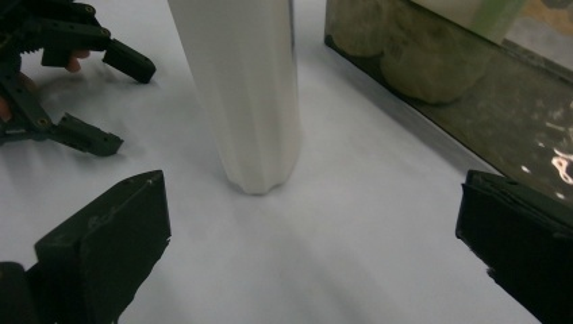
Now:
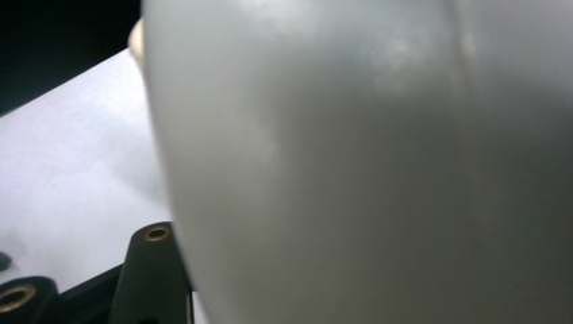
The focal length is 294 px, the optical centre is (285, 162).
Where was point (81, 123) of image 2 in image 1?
out of view
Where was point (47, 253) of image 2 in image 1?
[185, 78]
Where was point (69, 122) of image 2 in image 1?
out of view
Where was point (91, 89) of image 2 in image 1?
out of view
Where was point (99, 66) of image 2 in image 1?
out of view
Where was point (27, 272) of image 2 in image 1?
[166, 88]
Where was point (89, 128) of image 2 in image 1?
out of view
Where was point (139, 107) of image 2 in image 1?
out of view
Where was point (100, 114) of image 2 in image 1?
out of view
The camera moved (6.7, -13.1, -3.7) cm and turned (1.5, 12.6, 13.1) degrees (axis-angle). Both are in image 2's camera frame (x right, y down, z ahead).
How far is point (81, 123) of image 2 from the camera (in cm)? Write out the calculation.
In image 1: out of view, so can't triangulate
Estimated depth ~ 38.1 cm
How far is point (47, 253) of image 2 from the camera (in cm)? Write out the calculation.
In image 1: (185, 78)
Lens distortion: small
With the camera's turn undone = (185, 78) rotated by (-1.5, -12.6, -13.1) degrees = (89, 112)
Parallax in y = 112 - 253 = -141 px
Pixels from centre = 112 - 162 = -50 px
Depth = (focal length * move down - pixels from centre * move ahead) / parallax = (294 * (-13.1) - (-50) * (-3.7)) / (-141) = (-3851.4 - 185) / (-141) = -4036.4 / (-141) = 28.6 cm
